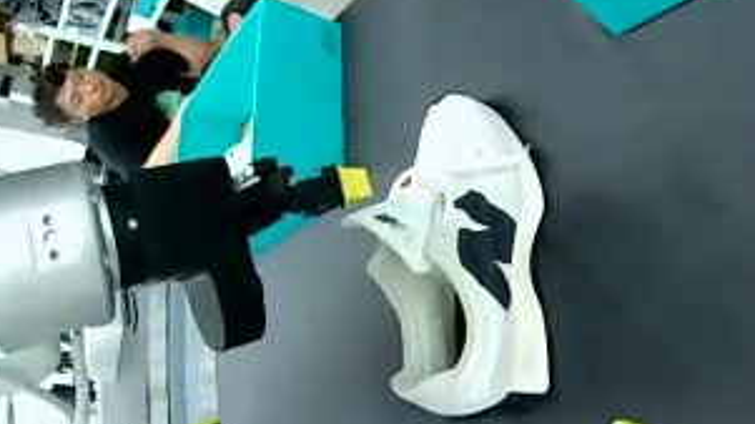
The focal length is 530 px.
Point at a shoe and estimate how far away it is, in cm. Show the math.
Location: (457, 222)
Opposite edges: (374, 280), (535, 233)
Size in pixels = √((535 − 374)² + (280 − 233)²) = 168 px
Real size ≈ 14.0 cm
Depth = focal length × real size / size in pixels = 530 × 14.0 / 168 = 44.2 cm
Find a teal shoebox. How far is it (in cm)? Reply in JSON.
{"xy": [272, 86], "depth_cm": 64.9}
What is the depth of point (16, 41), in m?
3.336
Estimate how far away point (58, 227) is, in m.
0.215
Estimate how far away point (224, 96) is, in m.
0.900
